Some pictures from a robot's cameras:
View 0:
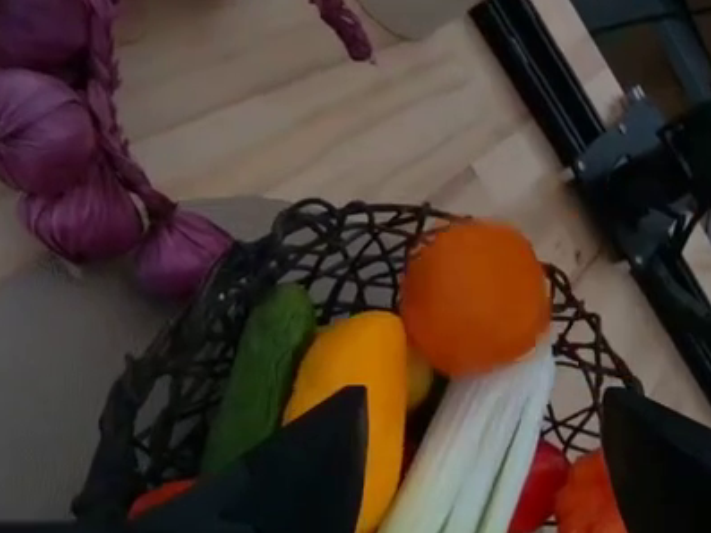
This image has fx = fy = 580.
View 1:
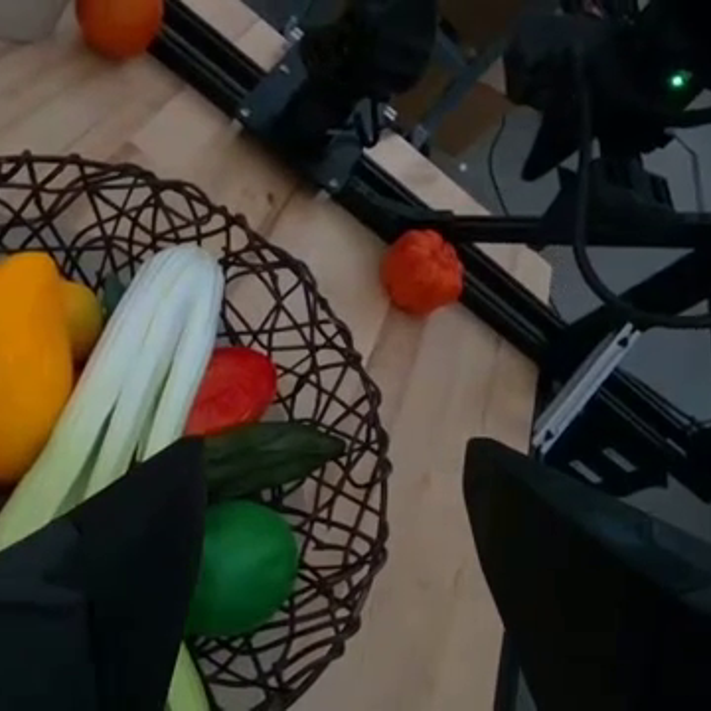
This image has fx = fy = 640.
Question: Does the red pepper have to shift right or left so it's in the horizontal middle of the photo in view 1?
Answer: Right

